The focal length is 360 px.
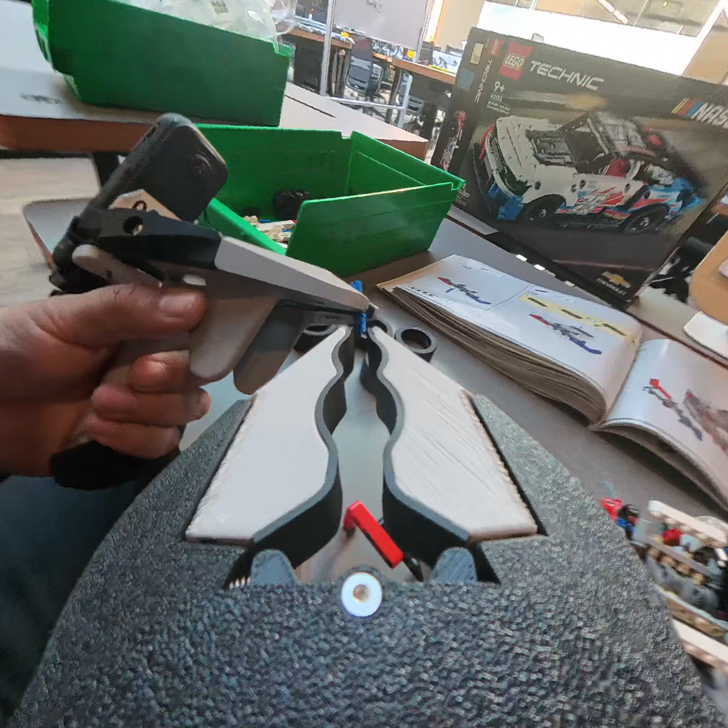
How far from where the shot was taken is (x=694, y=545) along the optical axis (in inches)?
8.69

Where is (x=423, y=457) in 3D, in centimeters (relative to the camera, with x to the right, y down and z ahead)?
(1.3, 2.1, 7.9)

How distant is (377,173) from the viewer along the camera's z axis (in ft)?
1.810

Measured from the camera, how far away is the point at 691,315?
1.902 feet

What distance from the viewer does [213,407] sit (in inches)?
10.15

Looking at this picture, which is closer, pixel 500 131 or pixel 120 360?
pixel 120 360

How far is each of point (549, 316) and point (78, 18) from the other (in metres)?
0.610

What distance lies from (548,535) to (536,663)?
0.075 ft

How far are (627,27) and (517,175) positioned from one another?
22.143ft

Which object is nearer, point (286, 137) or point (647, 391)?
point (647, 391)

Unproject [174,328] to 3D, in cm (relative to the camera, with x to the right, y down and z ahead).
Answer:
(-7.9, -1.5, 15.0)

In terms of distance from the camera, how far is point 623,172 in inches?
20.20

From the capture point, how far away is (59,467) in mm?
157

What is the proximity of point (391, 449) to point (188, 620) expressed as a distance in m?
0.049

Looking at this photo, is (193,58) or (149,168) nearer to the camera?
(149,168)

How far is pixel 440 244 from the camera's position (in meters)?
0.570

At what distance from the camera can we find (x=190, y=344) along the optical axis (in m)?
0.154

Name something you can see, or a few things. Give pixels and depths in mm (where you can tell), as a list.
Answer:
- small blue pin [359, 320]
- open manual [537, 345]: 336 mm
